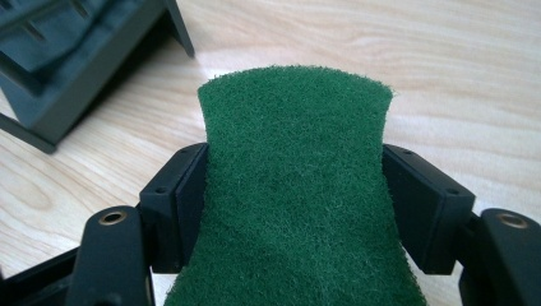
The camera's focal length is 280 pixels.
the point at (318, 107) to the green sponge at (296, 191) dist (cm): 3.1
the green sponge at (296, 191) depth (cm): 8.5
sensor-to-point at (112, 189) distance (cm): 13.1
the point at (401, 176) distance from viewpoint (cm): 8.3
camera-to-point at (465, 133) distance (cm): 13.3
depth of the point at (406, 96) (cm): 14.3
distance from camera to the point at (144, 123) (cm): 14.5
